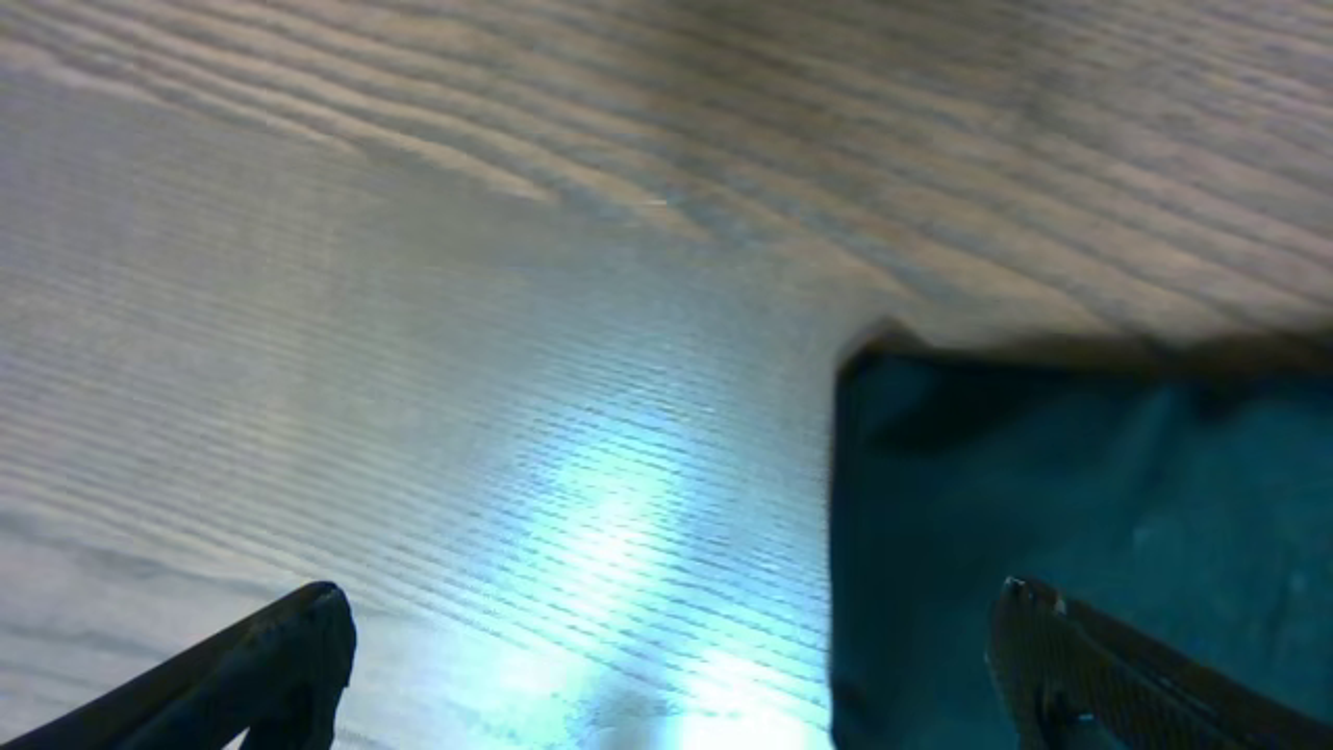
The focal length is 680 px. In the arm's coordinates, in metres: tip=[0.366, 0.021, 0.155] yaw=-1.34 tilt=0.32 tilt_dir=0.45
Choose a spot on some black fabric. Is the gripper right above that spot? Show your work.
Black fabric: at (1127, 488)
Going straight down, the gripper lands at: (700, 402)
Error right in the picture ≈ 0.159 m
Error up in the picture ≈ -0.027 m
Picture right, in the arm's axes = (cos(yaw), sin(yaw)) = (cos(-1.34), sin(-1.34)) = (0.229, -0.973)
Picture up, in the arm's axes = (-sin(yaw), cos(yaw)) = (0.973, 0.229)
Move = error right * picture right + error up * picture up = 0.159 * (0.229, -0.973) + (-0.027) * (0.973, 0.229) = (0.010, -0.161) m
Goal = tip + move = (0.366, 0.021) + (0.010, -0.161) = (0.376, -0.140) m
Length of the move = sqrt(0.010^2 + (-0.161)^2) = 0.161 m
Lined up (within 0.02 m)? 0.161 >= 0.02, so no
